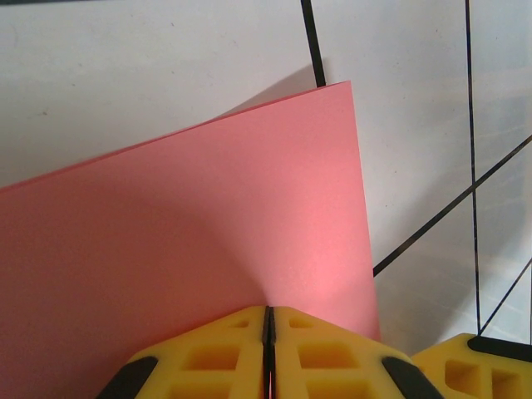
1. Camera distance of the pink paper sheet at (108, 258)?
That's 6.4 cm.
